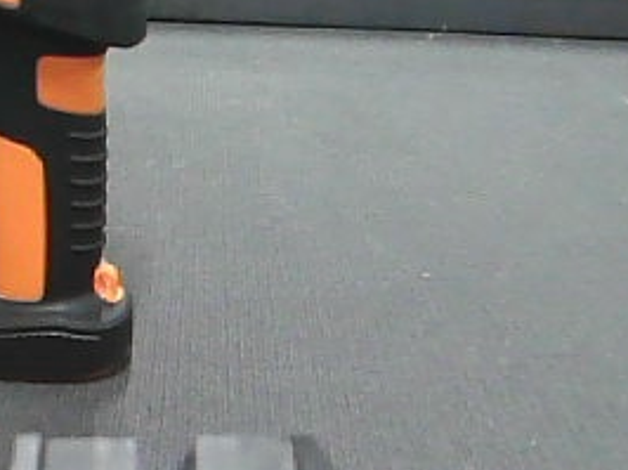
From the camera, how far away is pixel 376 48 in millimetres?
880

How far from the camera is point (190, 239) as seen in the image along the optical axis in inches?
21.55

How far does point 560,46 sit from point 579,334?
0.470 m

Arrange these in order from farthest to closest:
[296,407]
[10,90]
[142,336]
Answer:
[142,336] > [296,407] > [10,90]

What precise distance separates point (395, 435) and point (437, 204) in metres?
0.219

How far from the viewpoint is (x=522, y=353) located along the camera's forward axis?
472 mm

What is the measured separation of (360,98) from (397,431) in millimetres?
390

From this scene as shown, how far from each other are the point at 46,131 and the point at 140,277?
12.8 centimetres

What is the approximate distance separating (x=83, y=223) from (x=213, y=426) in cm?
8.5

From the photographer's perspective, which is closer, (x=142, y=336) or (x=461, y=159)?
(x=142, y=336)

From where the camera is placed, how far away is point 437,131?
28.18 inches

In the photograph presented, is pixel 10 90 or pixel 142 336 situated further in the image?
pixel 142 336

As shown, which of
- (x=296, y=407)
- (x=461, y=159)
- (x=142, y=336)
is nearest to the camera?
(x=296, y=407)

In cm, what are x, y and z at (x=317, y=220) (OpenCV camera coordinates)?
(0.2, -0.7, 57.7)

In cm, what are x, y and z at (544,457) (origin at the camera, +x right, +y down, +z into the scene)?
(7.7, 7.5, 40.7)

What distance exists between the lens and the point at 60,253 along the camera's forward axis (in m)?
0.412

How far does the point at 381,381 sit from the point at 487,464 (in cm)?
5.8

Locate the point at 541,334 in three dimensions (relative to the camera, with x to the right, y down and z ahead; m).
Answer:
(0.091, 0.040, 0.488)

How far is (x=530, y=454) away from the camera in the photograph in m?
0.408

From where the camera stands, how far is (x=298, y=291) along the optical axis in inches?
19.93

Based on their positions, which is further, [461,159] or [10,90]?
[461,159]

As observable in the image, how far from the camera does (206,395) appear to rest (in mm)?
424

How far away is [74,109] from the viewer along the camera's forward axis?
39.3 cm
